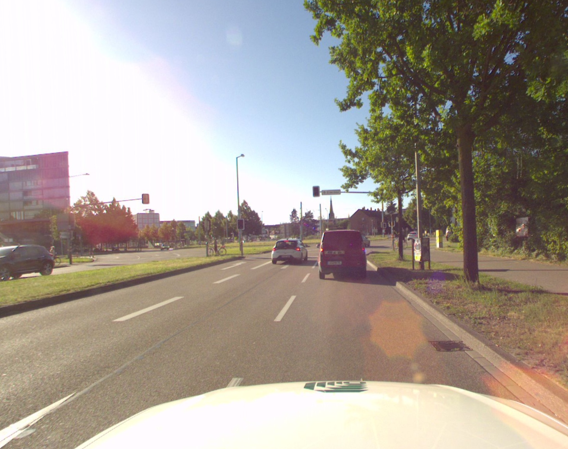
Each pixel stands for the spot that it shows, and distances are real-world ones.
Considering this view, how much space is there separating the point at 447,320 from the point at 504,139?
17.3ft

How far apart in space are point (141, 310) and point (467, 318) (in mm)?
6643

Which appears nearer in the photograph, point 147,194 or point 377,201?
point 377,201

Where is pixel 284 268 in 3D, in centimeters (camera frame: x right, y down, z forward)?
(14, 217, 1905)

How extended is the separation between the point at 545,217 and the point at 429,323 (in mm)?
10307

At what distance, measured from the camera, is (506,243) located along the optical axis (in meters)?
17.1

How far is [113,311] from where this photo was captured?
867cm

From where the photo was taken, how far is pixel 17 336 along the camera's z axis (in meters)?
6.66

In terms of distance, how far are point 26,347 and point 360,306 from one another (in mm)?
5785

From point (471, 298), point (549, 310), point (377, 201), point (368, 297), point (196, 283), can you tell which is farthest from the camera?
point (377, 201)

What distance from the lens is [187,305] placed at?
906 cm

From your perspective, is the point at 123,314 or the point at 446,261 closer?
the point at 123,314

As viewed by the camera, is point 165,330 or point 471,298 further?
point 471,298

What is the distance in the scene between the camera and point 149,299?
10.3 meters

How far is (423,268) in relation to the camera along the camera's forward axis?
14063 mm

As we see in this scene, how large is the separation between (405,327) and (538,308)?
102 inches

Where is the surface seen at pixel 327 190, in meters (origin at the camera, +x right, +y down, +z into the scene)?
(4.20, -3.07, 34.96)

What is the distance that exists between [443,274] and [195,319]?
329 inches

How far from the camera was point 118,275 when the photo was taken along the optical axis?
15376 mm

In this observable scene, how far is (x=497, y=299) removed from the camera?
6.98m

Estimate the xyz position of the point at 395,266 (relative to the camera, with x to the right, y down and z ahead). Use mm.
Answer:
(4764, 1754, 15491)

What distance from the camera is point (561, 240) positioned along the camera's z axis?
39.8 feet

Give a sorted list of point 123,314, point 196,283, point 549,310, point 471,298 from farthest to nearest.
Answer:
point 196,283
point 123,314
point 471,298
point 549,310
